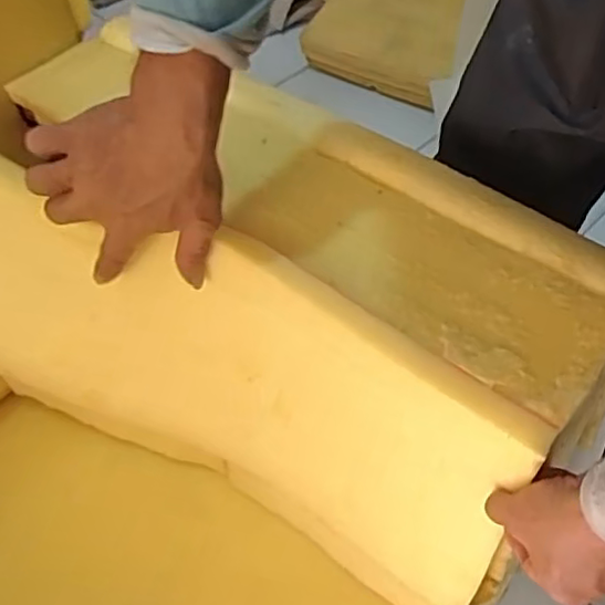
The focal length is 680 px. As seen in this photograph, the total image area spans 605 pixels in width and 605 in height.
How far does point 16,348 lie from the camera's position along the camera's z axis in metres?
0.76

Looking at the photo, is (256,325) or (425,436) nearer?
(425,436)

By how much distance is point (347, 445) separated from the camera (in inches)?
24.03

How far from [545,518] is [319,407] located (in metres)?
0.24

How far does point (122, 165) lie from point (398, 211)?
8.24 inches

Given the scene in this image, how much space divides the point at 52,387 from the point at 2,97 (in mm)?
304

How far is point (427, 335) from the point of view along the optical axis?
0.46m

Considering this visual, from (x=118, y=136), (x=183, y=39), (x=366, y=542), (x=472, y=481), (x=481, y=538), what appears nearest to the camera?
(x=183, y=39)

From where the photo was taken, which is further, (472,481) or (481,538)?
(481,538)

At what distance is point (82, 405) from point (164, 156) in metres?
0.42

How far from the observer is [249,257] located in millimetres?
526

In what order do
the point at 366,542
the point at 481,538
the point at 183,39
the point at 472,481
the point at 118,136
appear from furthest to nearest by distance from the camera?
the point at 366,542 > the point at 481,538 > the point at 472,481 > the point at 118,136 > the point at 183,39

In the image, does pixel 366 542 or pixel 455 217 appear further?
pixel 366 542

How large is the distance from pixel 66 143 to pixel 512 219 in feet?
1.07

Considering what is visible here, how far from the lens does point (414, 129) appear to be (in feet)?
5.15

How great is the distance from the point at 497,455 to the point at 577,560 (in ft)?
0.27

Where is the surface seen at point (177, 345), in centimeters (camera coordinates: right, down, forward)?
(-11.4, 4.1, 64.5)

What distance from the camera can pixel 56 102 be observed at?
719 mm

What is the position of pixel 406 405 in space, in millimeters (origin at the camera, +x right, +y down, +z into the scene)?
(77, 76, 492)

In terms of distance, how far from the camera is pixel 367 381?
0.51 m

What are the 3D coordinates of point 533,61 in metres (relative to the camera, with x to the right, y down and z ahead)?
(0.190, -0.198, 0.548)

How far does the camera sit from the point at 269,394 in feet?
2.05

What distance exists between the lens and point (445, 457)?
1.662 feet
